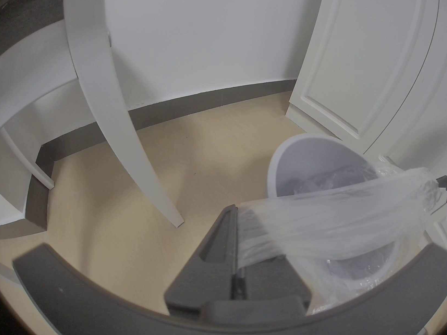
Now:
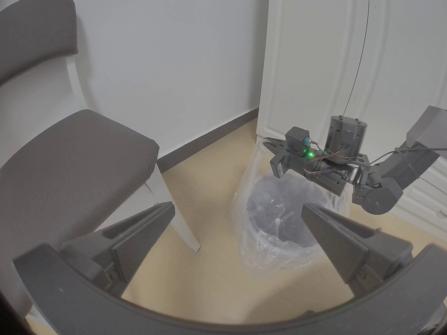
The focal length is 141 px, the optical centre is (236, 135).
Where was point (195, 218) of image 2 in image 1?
[189, 181]
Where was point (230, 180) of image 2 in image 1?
[246, 147]
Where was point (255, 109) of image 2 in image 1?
[292, 80]
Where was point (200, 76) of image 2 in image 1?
[238, 13]
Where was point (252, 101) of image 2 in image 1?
[289, 72]
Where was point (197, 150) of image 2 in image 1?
[215, 105]
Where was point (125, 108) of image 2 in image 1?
[138, 25]
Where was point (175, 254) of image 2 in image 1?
[148, 221]
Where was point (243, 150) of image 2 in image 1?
[269, 119]
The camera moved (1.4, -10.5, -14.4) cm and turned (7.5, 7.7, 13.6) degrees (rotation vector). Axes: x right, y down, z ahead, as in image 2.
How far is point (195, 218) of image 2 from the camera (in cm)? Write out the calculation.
Match in image 1: (189, 181)
Lens distortion: too large to triangulate
Estimated depth ≈ 48.7 cm
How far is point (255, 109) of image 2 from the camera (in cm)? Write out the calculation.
Match in image 1: (292, 80)
Lens distortion: too large to triangulate
Estimated depth ≈ 113.0 cm
